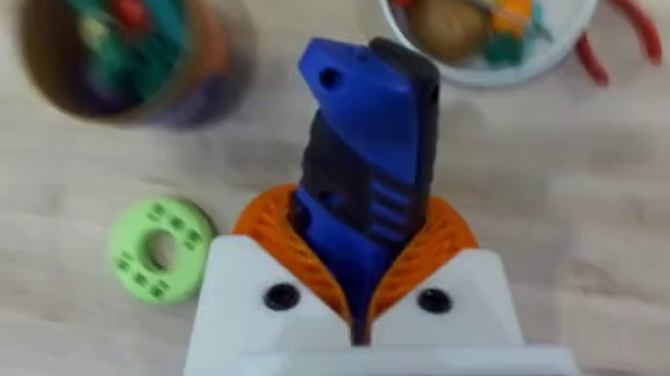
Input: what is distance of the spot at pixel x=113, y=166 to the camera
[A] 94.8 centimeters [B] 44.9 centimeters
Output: [B] 44.9 centimeters
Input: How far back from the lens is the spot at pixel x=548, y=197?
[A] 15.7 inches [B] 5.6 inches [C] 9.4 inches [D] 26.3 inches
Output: [A] 15.7 inches
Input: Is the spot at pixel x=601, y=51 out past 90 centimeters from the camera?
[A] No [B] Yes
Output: [A] No
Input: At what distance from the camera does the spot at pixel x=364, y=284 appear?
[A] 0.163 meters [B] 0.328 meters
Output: [A] 0.163 meters
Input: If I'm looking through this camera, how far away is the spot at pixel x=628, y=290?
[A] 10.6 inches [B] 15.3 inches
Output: [B] 15.3 inches
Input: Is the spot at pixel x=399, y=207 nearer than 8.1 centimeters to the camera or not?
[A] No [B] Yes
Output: [A] No
